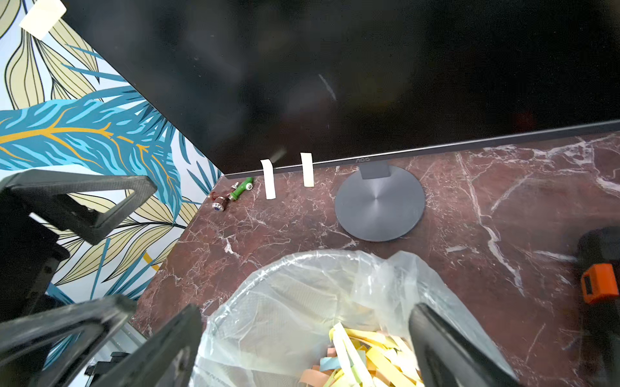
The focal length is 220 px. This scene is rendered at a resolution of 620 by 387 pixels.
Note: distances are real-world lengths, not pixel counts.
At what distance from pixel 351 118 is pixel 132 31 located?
0.955 ft

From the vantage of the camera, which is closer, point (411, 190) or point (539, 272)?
point (539, 272)

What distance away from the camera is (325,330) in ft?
1.02

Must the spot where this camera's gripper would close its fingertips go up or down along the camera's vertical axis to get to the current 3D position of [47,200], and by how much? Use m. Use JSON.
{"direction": "up", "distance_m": 0.043}

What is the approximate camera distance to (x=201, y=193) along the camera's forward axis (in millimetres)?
837

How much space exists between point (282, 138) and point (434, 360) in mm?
326

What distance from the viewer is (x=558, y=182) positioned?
39.6 cm

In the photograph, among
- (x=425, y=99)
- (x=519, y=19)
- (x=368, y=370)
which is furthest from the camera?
(x=368, y=370)

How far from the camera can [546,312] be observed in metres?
0.31

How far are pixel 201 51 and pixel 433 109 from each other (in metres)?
0.30

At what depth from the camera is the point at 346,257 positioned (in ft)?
0.60

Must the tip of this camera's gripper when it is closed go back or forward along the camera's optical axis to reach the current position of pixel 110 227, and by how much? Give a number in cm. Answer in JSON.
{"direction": "forward", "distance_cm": 8.9}

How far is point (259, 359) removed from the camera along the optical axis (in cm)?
23.1

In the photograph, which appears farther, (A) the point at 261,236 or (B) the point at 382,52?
(A) the point at 261,236

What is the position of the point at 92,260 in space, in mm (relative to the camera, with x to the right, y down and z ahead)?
(-571, 176, 585)

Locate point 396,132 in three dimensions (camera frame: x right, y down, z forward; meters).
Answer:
(0.131, -0.077, 0.311)

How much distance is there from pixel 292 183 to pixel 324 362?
0.43 metres

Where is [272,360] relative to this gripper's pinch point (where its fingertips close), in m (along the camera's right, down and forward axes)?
(-0.038, 0.131, 0.154)

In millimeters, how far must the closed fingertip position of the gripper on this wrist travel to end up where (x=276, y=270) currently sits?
113

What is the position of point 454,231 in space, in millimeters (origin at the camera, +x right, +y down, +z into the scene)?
(286, 74, 415)

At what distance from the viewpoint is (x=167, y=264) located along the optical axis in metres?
0.67

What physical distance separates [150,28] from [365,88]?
26.4 cm

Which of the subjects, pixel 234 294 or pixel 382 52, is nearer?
pixel 234 294

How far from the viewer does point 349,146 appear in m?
0.35

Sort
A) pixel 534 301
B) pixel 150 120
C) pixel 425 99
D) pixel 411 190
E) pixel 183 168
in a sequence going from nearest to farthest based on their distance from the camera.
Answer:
pixel 425 99, pixel 534 301, pixel 411 190, pixel 150 120, pixel 183 168

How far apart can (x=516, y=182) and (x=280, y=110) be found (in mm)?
470

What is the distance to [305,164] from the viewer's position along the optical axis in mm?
403
